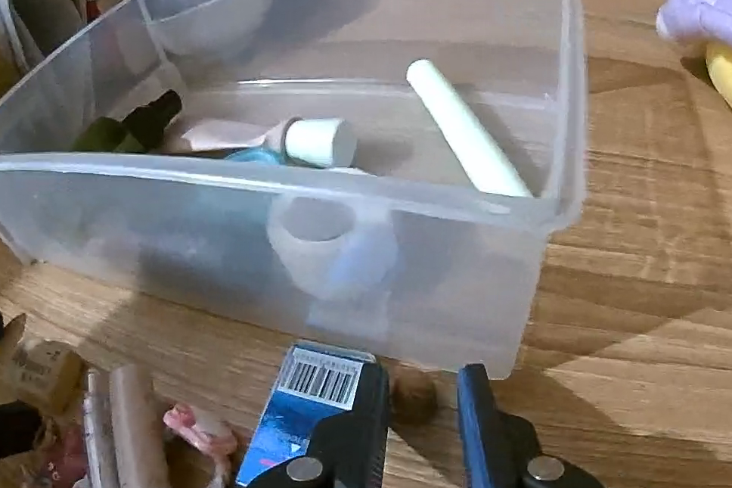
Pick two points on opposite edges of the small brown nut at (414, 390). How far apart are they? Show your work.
Real size ~ 1.6 cm
Edge pixels: (414, 368), (414, 423)
Apparent size = 423 - 368 = 55 px
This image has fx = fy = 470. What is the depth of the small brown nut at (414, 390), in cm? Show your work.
Depth = focal length * real size / apparent size = 470 * 1.6 / 55 = 13.7 cm
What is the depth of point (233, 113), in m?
0.24
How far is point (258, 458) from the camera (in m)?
0.12
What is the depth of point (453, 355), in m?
0.13
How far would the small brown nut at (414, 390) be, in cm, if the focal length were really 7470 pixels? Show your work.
Depth = focal length * real size / apparent size = 7470 * 1.6 / 55 = 217.3 cm
